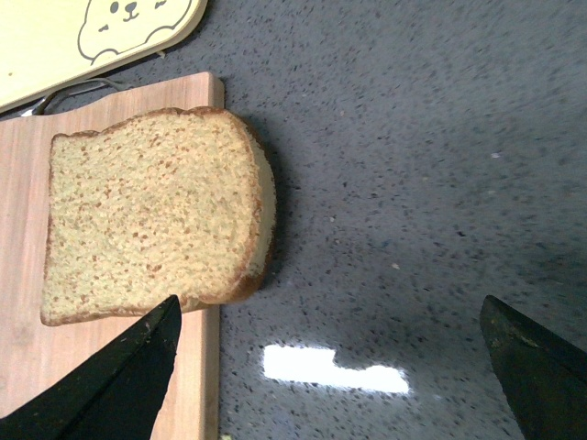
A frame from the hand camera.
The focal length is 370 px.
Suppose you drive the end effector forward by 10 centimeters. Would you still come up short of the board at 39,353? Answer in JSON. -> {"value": false}
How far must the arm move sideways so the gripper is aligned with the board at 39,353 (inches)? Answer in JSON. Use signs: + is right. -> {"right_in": -6.4}
